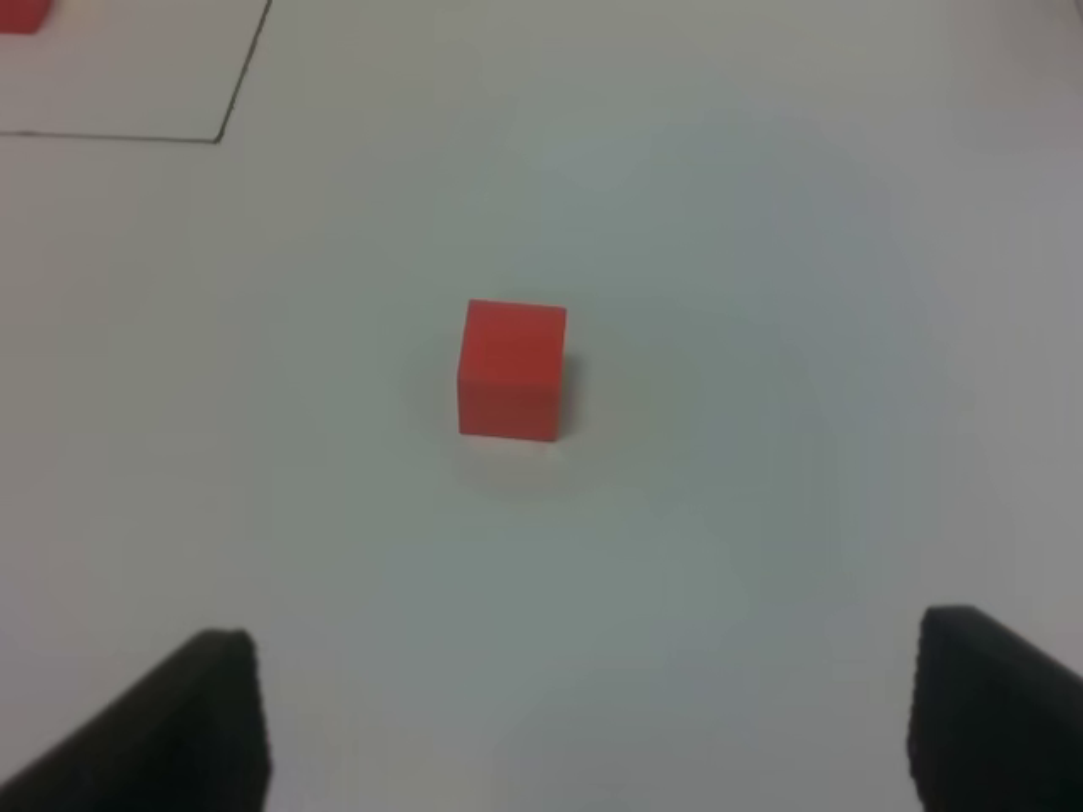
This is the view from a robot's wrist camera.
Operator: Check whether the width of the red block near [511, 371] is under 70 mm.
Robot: yes
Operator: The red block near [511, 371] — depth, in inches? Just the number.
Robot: 15.5
